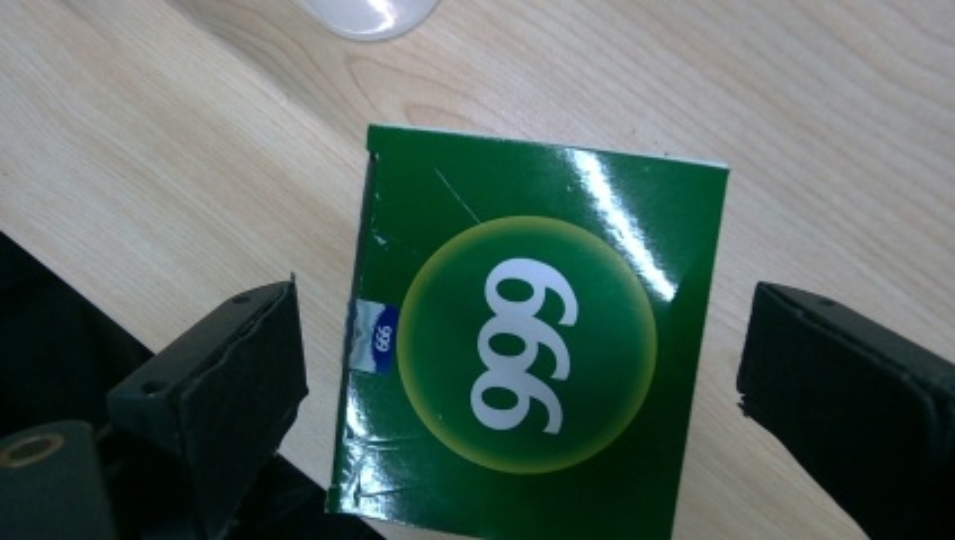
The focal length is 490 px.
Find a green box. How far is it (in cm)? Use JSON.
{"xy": [539, 244], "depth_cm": 9.9}
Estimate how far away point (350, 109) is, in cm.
18.0
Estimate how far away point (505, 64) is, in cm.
17.6
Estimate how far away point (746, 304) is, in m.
0.175
